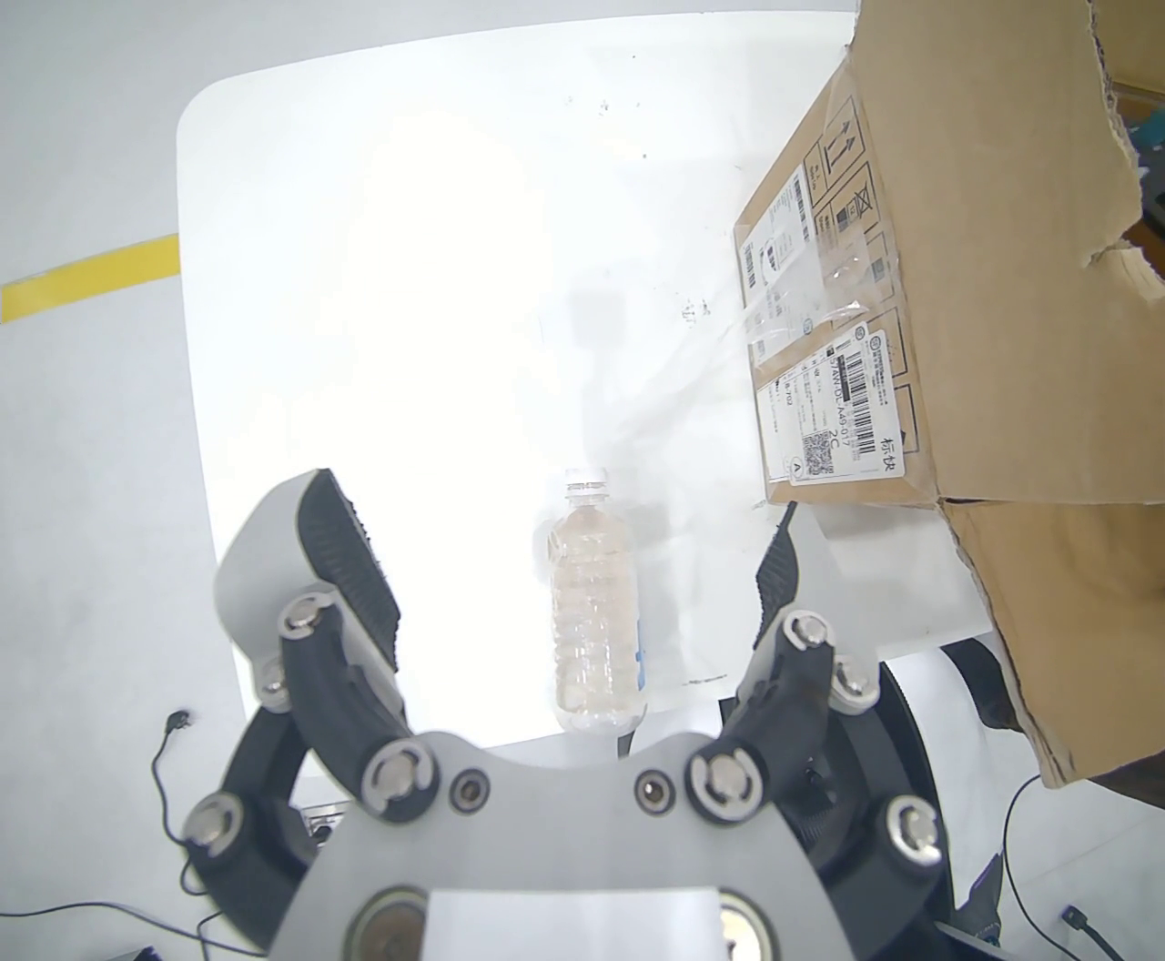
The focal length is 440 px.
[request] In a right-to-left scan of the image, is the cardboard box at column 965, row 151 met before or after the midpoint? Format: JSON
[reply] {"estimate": "before"}
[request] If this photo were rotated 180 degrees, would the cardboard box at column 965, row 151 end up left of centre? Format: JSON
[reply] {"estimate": "yes"}
